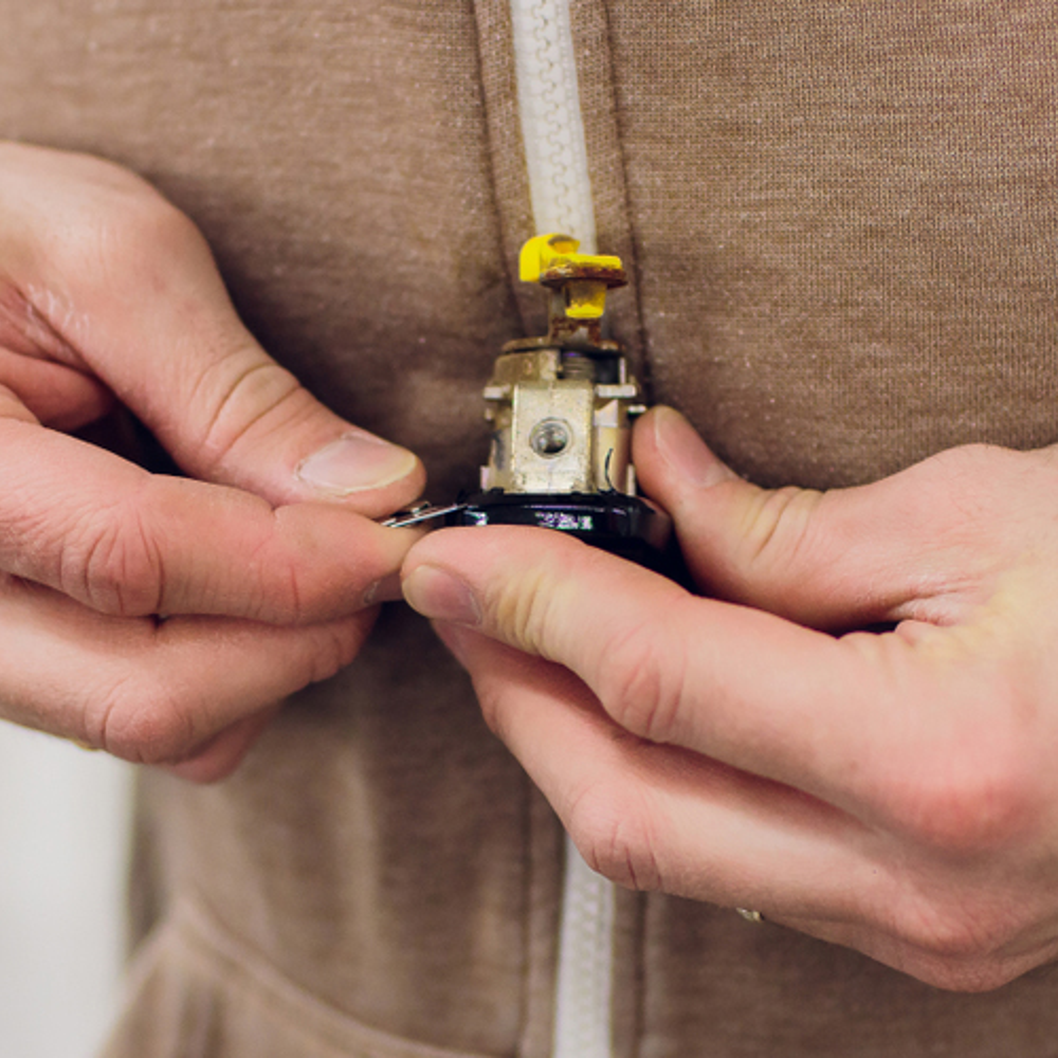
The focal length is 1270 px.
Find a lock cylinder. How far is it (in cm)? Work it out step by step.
Pixel: (568, 422)
Endpoints: (551, 235), (576, 536)
Size in the image = sqrt((576 - 551)^2 + (536 - 235)^2) = 302 px
True size ≈ 4.7 cm
Distance from the camera = focal length * true size / size in the image = 1270 * 4.7 / 302 = 19.8 cm
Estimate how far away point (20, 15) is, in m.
0.230
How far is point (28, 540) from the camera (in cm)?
18.6
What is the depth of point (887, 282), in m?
0.202
